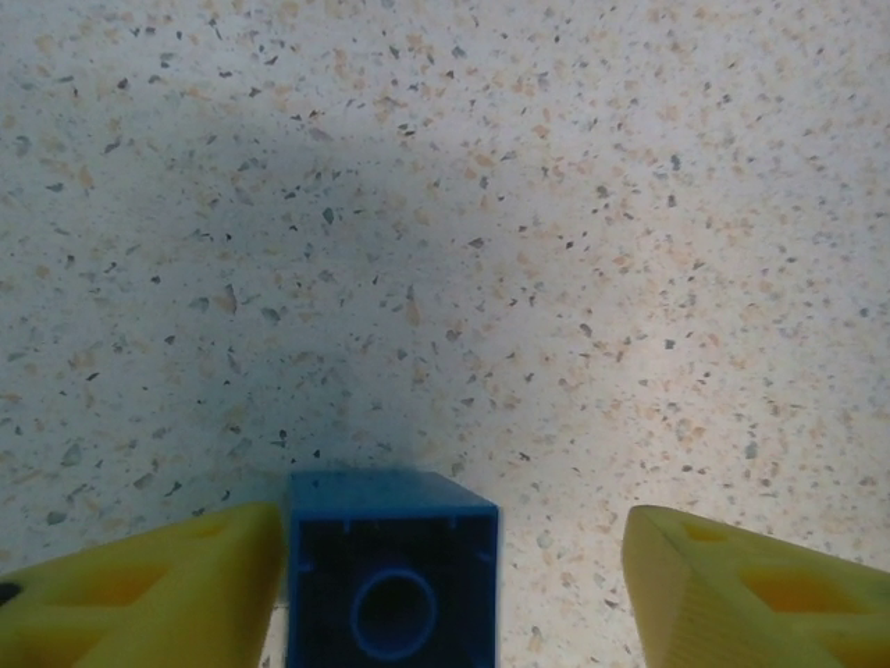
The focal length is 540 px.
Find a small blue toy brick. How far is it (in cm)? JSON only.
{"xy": [394, 549], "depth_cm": 8.6}
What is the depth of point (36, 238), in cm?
10.7
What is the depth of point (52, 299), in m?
0.107
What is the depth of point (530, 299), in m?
0.136
